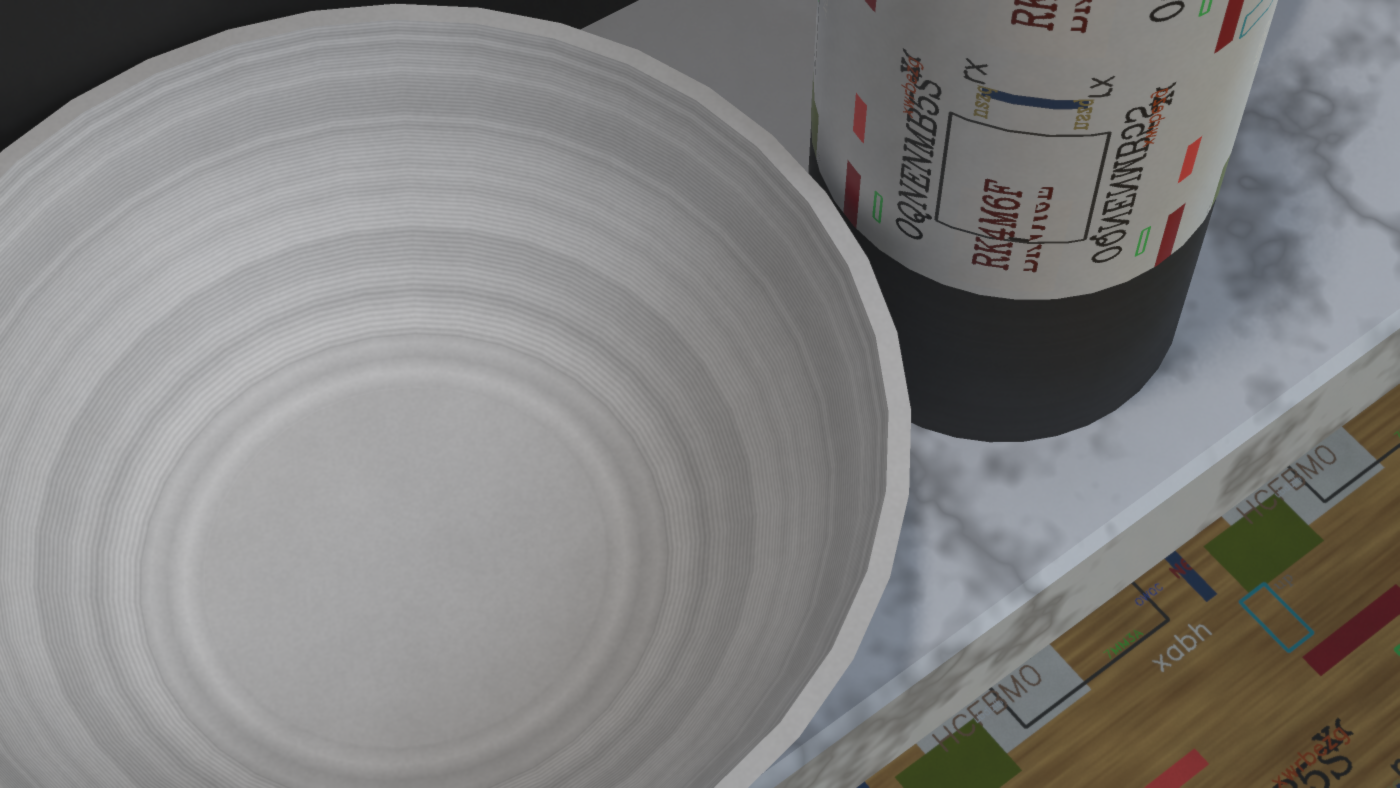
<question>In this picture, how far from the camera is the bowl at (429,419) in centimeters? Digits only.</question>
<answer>36.6</answer>
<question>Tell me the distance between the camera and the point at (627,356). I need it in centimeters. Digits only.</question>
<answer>36.4</answer>
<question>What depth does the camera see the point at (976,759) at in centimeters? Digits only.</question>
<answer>108.5</answer>
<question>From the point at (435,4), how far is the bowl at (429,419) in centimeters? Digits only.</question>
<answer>6.8</answer>
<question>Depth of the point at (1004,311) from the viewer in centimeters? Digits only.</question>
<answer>33.6</answer>
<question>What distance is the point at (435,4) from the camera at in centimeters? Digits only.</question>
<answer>38.3</answer>
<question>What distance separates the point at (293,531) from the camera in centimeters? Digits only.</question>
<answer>35.6</answer>
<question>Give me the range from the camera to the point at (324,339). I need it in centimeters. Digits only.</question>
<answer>37.1</answer>
